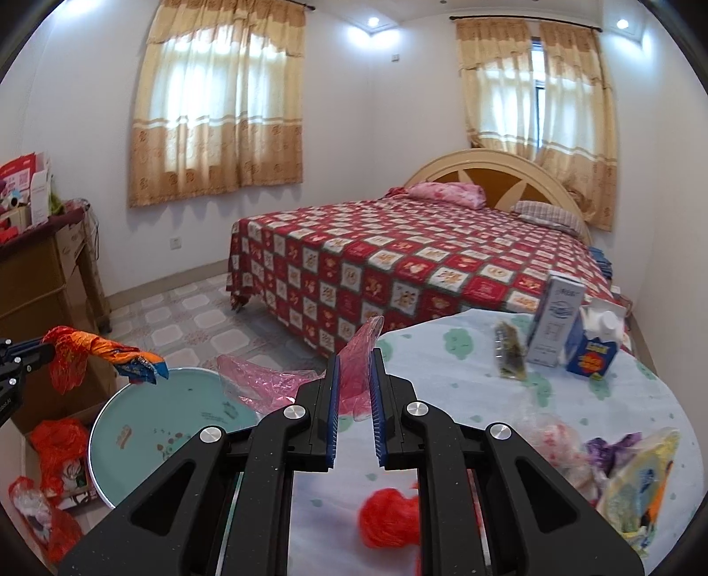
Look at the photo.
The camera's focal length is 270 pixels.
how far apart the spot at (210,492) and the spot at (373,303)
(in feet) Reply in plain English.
2.5 ft

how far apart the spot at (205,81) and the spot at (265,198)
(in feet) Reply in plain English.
3.9 ft

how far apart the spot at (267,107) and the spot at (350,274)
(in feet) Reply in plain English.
6.4 ft

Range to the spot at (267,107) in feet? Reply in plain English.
I'd say 6.1 ft.

